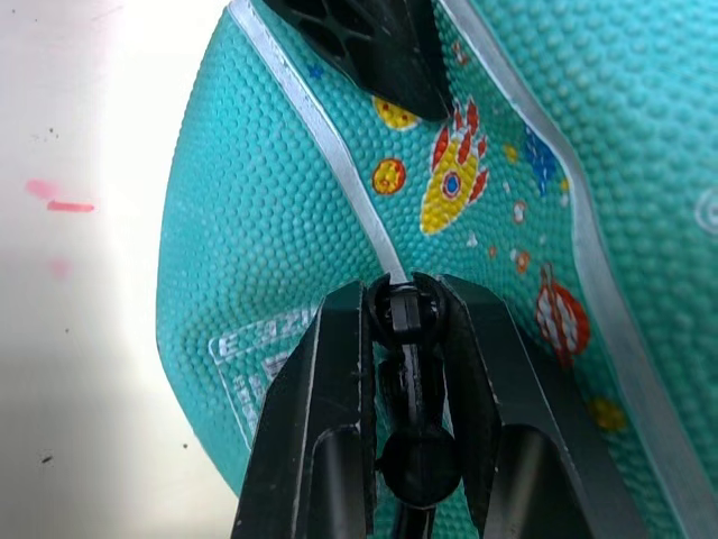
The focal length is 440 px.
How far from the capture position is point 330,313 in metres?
0.080

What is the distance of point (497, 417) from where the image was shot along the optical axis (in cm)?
6.0

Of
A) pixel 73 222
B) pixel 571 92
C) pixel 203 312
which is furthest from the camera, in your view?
pixel 73 222

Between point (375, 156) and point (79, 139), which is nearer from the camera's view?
point (375, 156)

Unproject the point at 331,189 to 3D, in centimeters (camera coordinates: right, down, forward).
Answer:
(-0.6, -1.8, 10.4)

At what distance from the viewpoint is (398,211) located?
108mm

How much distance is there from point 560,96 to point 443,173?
0.038 meters

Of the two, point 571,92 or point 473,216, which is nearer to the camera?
point 571,92

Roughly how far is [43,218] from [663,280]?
0.561 ft

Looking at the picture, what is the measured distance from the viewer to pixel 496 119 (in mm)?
82

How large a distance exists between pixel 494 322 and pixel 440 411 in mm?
25

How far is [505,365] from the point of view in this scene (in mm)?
67

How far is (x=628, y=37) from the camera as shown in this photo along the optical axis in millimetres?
61

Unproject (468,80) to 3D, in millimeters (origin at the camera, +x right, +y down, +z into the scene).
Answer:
(21, -36, 84)

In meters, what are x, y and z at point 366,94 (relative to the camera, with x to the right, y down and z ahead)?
(0.002, -0.038, 0.099)

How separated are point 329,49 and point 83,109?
0.111m

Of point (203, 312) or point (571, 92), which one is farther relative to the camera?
point (203, 312)

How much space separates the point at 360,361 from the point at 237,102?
0.222 feet

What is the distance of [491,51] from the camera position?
0.239 feet

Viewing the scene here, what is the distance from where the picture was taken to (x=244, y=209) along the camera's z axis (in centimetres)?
10.3

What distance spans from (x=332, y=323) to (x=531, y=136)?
46mm

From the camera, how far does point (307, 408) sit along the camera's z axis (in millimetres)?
63

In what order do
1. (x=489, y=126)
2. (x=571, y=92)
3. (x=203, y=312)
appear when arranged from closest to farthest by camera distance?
1. (x=571, y=92)
2. (x=489, y=126)
3. (x=203, y=312)
